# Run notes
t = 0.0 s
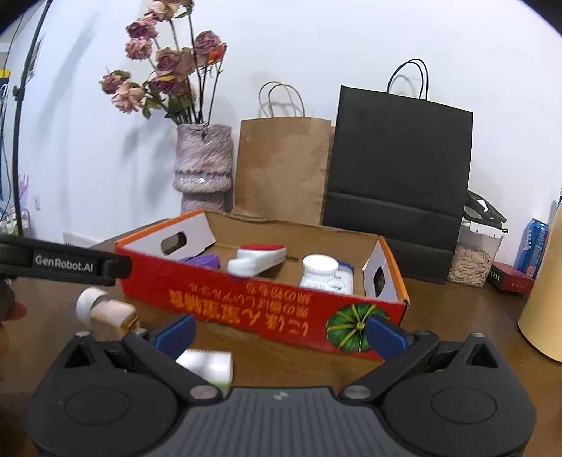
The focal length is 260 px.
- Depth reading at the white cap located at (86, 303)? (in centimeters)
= 20.1
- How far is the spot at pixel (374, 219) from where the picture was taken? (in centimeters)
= 43.9
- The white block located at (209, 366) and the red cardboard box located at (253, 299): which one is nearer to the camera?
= white block
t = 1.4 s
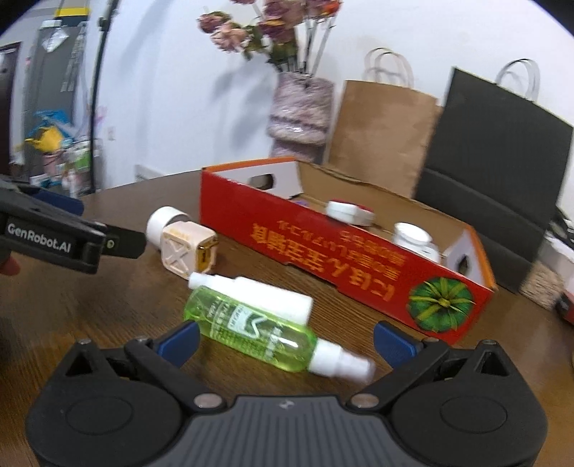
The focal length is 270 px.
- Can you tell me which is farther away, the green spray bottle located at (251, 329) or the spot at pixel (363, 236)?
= spot at pixel (363, 236)
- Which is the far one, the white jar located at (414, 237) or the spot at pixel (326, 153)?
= spot at pixel (326, 153)
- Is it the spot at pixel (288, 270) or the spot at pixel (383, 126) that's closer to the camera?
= spot at pixel (288, 270)
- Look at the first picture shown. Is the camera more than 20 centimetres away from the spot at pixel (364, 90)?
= Yep
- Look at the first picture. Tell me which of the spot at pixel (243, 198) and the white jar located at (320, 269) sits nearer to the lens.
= white jar located at (320, 269)
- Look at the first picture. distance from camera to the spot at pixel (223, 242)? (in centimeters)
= 49.1
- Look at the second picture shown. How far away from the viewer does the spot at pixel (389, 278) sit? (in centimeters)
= 22.3
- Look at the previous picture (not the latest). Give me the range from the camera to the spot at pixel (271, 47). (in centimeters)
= 47.9
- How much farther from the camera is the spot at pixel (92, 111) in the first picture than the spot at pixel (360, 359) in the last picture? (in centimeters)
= 52.4
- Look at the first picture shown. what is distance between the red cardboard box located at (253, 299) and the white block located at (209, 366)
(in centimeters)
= 7.9
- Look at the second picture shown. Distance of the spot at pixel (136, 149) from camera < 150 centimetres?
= Yep
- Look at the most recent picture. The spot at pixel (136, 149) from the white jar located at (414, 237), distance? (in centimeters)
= 129.4
